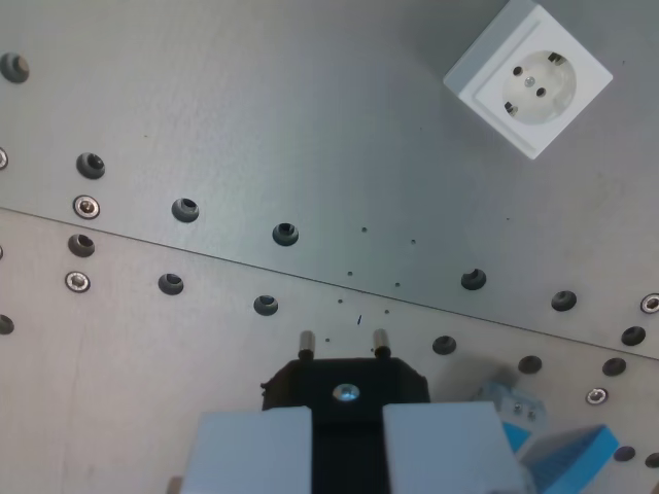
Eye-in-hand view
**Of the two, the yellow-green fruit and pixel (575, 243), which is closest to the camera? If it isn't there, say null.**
null

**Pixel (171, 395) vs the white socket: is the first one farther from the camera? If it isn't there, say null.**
yep

